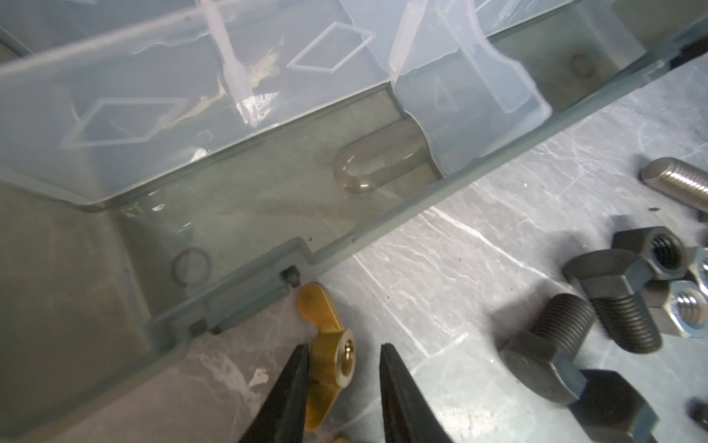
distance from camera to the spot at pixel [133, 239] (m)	0.102
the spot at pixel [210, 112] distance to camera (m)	0.090
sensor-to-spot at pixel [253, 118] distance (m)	0.104
